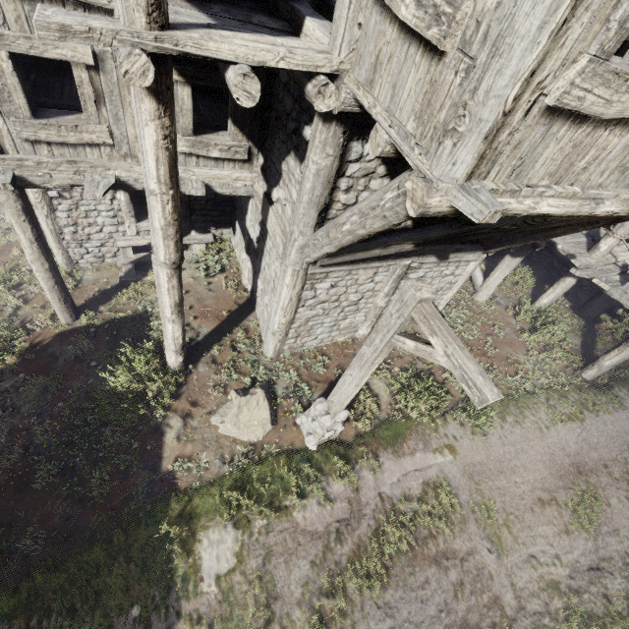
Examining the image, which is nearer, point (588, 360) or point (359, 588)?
point (359, 588)

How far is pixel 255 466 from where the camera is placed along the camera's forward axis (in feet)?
21.3

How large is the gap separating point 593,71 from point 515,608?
795 cm

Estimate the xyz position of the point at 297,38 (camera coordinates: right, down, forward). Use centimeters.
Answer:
(-24, -378, 431)

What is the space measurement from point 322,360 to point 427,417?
9.48 ft

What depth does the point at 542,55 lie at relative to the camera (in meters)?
2.05

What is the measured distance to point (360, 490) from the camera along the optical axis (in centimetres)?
634

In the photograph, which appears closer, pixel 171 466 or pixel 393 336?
pixel 393 336

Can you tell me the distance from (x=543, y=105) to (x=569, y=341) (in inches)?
396

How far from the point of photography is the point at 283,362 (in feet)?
26.9

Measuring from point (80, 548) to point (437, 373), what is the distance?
8552 millimetres

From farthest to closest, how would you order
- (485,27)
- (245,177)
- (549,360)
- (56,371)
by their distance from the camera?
(549,360) → (56,371) → (245,177) → (485,27)

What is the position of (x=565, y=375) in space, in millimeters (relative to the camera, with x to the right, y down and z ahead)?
(7429, 1817, 9305)

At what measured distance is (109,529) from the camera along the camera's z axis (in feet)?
18.9

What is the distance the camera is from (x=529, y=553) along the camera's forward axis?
6211mm

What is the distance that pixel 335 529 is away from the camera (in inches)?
233

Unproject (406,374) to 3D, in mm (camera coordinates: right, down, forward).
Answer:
(2470, 1625, 8453)

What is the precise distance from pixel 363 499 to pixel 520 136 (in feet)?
20.9

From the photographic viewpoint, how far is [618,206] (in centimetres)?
376

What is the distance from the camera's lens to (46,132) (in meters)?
5.24

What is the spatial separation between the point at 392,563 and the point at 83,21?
8493 mm

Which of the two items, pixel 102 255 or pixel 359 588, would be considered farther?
pixel 102 255

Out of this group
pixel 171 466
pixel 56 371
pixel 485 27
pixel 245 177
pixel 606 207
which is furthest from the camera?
pixel 56 371
